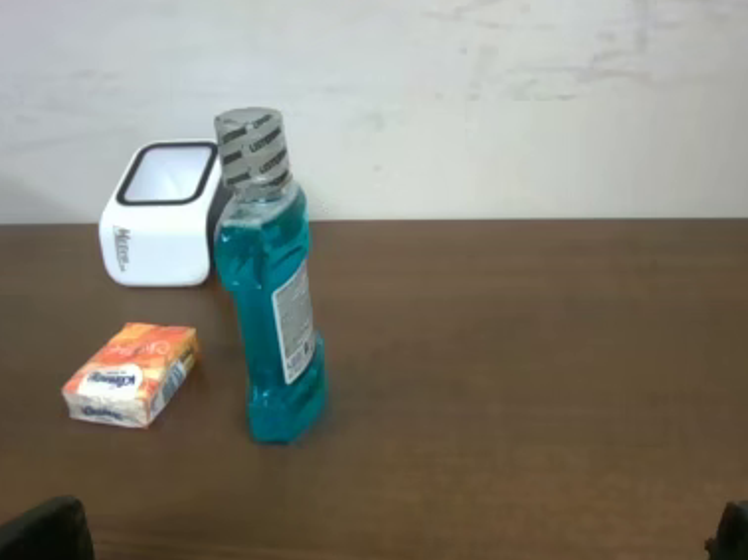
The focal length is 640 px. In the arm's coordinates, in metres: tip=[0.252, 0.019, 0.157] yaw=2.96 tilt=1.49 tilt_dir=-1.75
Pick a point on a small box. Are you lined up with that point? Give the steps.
Small box: pixel (119, 388)
Where the gripper would land if lowered vertically: below the picture
Offset right in the picture ≈ -0.173 m
Offset up in the picture ≈ 0.234 m
Picture right, in the arm's axes = (cos(yaw), sin(yaw)) = (cos(2.96), sin(2.96)) = (-0.984, 0.181)
Picture up, in the arm's axes = (-sin(yaw), cos(yaw)) = (-0.181, -0.984)
Move = offset right × picture right + offset up × picture up = -0.173 × (-0.984, 0.181) + 0.234 × (-0.181, -0.984) = (0.128, -0.262) m
New position = tip + move = (0.252, 0.019) + (0.128, -0.262) = (0.380, -0.243) m
Distance to move = √(0.128² + (-0.262)²) = 0.292 m
Lined up (within 0.02 m)? 0.292 ≥ 0.02, so no
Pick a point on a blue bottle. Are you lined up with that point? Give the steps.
Blue bottle: pixel (266, 236)
Where the gripper would land if lowered vertically: below the picture
Offset right in the picture ≈ -0.064 m
Offset up in the picture ≈ 0.207 m
Picture right, in the arm's axes = (cos(yaw), sin(yaw)) = (cos(2.96), sin(2.96)) = (-0.984, 0.181)
Picture up, in the arm's axes = (-sin(yaw), cos(yaw)) = (-0.181, -0.984)
Move = offset right × picture right + offset up × picture up = -0.064 × (-0.984, 0.181) + 0.207 × (-0.181, -0.984) = (0.026, -0.215) m
New position = tip + move = (0.252, 0.019) + (0.026, -0.215) = (0.278, -0.196) m
Distance to move = √(0.026² + (-0.215)²) = 0.217 m
Lined up (within 0.02 m)? 0.217 ≥ 0.02, so no
